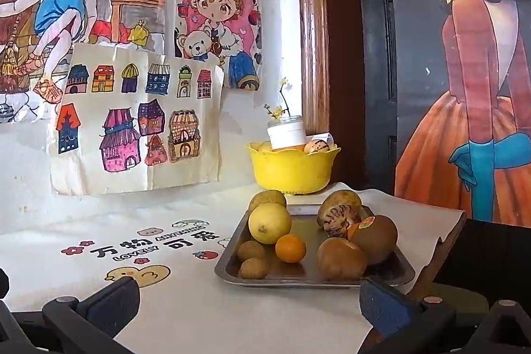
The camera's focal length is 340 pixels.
- Looking at the small orange citrus fruit near (289, 248), how wide is it?
1: 1.4 inches
2: 0.3 inches
3: 0.7 inches
- 1
- From this vantage point, how far off is the small orange citrus fruit near (289, 248)?
1: 6.8 inches
2: 15.1 inches
3: 22.5 inches
4: 10.1 inches
- 2
- Which is nearest the camera out of the round yellow lemon near (269, 221) and the rectangular metal tray?
1: the rectangular metal tray
2: the round yellow lemon
- 1
